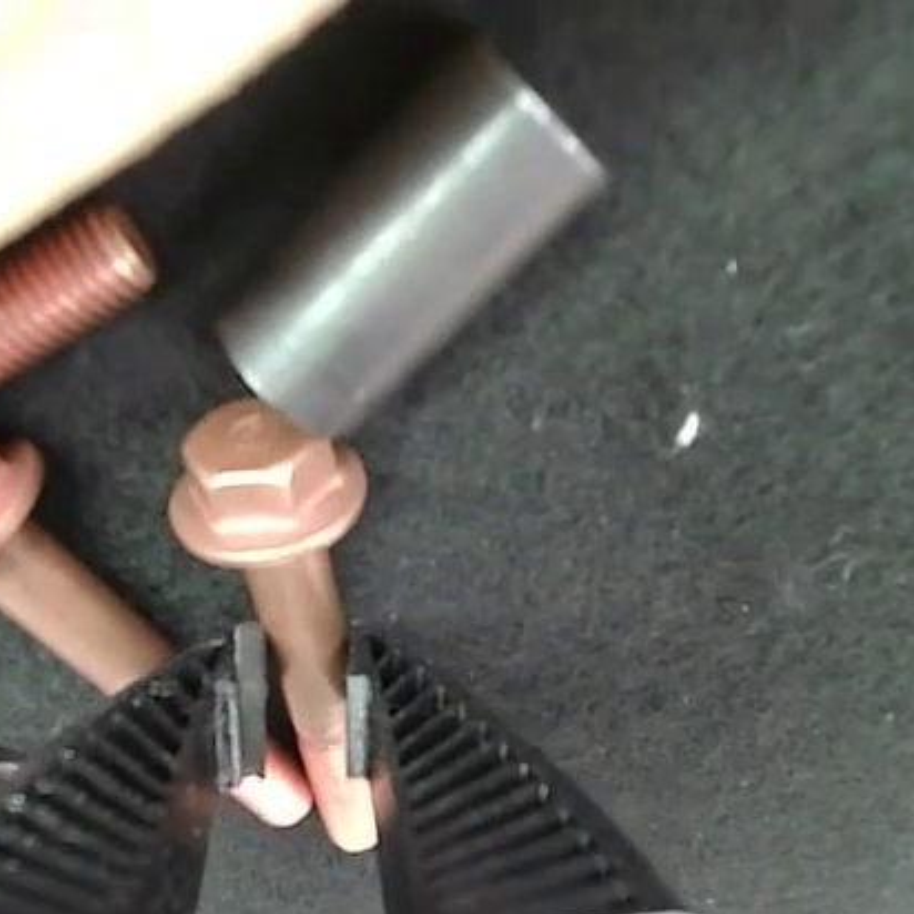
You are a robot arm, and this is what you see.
The camera is separated from the copper bolt by 9.9 centimetres.
The grey sleeve is approximately 1.7 centimetres in width.
The direct distance between the grey sleeve at (409, 245) and the copper bolt at (276, 500) works out to 2.8 centimetres.
Along its longest axis, the grey sleeve measures 3.6 centimetres.
The grey sleeve has a depth from the camera of 8.8 centimetres.
